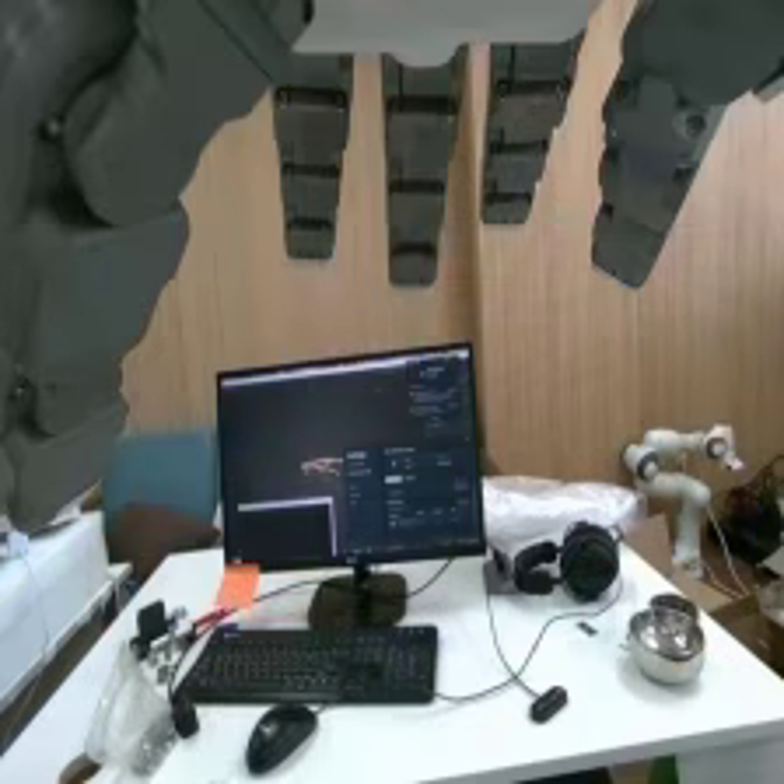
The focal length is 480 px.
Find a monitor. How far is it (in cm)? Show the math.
Position in the image: (358, 463)
Opposite edges: (220, 473), (479, 456)
Size in the image = √((479 − 220)² + (473 − 456)²) = 260 px
Physical size ≈ 53.9 cm
Depth = focal length × physical size / size in the image = 480 × 53.9 / 260 = 99.5 cm
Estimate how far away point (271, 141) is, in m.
2.636
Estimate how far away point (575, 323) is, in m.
2.638
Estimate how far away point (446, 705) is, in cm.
74.5
